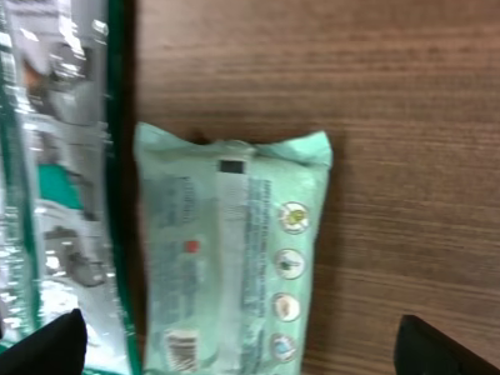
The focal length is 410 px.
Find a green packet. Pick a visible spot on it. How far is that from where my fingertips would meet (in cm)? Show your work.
Where the fingertips would meet: at (238, 334), depth ≈ 9.5 cm
Green packet: at (234, 191), depth ≈ 15.9 cm
Ahead = object depth - fingertip depth = 15.9 - 9.5 = 6.4 cm
Right of the fingertips ≈ -0.2 cm
Down from the fingertips ≈ -3.2 cm
Straight-line distance = √(ahead² + right² + down²) = √(6.4² + (-0.2)² + (-3.2)²) = 7.2 cm
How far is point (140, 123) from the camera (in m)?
0.194
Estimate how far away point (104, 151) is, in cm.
18.9
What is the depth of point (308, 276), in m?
0.162
